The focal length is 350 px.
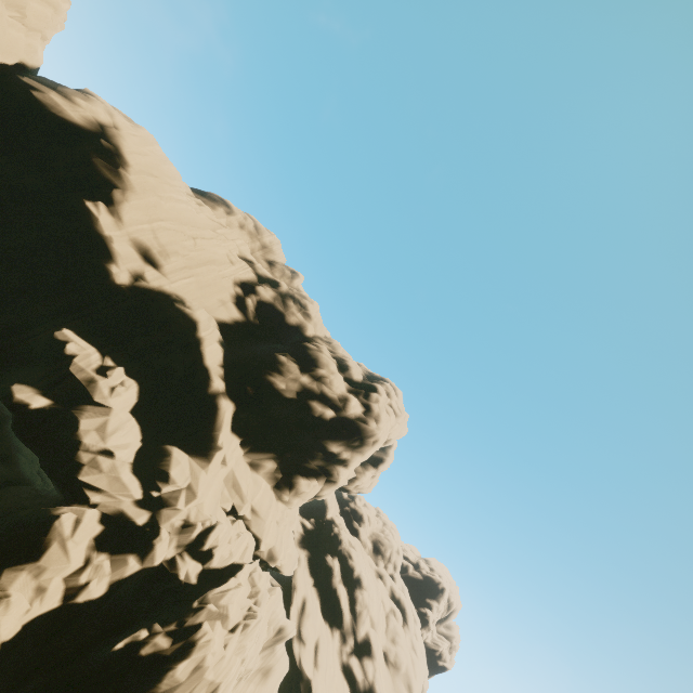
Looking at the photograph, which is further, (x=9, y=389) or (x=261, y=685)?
(x=261, y=685)

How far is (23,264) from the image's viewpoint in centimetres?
1878

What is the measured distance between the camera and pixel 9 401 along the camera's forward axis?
50.1ft

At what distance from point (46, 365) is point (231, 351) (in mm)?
10512

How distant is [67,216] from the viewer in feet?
66.1

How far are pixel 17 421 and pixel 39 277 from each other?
8272mm

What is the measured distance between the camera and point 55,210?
1994 centimetres

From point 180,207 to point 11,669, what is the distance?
26.1m

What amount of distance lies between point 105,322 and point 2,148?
1115cm

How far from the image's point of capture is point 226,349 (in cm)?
2441

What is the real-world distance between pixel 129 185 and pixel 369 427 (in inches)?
936

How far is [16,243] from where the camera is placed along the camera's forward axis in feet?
62.5

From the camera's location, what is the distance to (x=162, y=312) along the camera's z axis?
22.3 meters

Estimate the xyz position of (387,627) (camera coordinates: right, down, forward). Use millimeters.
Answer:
(4666, 32285, 39812)

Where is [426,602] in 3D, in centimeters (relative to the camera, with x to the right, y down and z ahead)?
(1387, 4462, 6038)

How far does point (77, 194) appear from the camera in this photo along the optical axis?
2102 cm

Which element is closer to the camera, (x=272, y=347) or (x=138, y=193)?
(x=138, y=193)

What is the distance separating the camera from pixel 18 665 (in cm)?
1204

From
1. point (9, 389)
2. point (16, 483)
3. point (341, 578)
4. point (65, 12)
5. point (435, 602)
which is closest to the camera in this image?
point (9, 389)

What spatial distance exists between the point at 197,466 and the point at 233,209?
29036 mm

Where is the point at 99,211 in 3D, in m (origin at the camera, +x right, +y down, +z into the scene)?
(-14.86, -8.10, 20.81)

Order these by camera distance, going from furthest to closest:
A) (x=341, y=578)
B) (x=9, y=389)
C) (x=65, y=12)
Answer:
(x=341, y=578)
(x=65, y=12)
(x=9, y=389)
